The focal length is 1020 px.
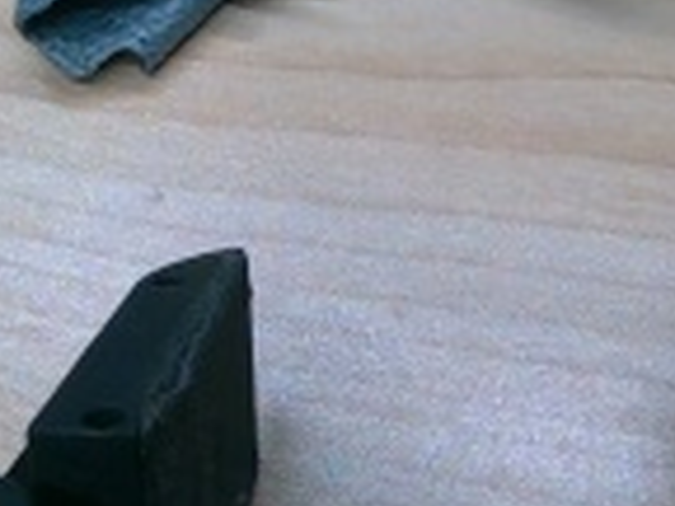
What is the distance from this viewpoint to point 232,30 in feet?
0.462

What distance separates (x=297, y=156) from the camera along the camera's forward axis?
12.8cm

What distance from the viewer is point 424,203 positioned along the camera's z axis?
12.4cm

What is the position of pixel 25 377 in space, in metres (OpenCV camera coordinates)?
(-0.034, 0.014, 0.115)

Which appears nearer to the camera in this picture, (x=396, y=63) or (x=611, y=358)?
(x=611, y=358)

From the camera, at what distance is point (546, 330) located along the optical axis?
11.3 cm

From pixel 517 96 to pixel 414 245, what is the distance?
0.027 m

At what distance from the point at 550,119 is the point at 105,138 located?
5.6cm

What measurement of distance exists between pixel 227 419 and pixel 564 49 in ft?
0.249

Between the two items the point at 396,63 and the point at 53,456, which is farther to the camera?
the point at 396,63

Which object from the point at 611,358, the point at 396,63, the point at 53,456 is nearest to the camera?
the point at 53,456

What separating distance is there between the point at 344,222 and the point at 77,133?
37 millimetres

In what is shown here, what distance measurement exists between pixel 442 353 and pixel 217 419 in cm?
3.7

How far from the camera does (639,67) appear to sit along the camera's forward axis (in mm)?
133

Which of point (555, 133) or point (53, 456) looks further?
point (555, 133)

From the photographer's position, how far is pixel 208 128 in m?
0.132

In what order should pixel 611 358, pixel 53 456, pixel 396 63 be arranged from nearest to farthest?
pixel 53 456
pixel 611 358
pixel 396 63

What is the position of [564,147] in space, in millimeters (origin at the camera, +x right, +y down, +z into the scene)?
(29, -13, 127)

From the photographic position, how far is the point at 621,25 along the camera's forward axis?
13.7cm

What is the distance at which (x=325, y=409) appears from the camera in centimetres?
11.0

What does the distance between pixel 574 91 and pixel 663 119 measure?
0.012 meters

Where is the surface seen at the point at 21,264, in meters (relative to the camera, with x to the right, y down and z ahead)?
(-0.037, 0.002, 0.123)

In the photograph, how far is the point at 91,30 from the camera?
5.42 inches
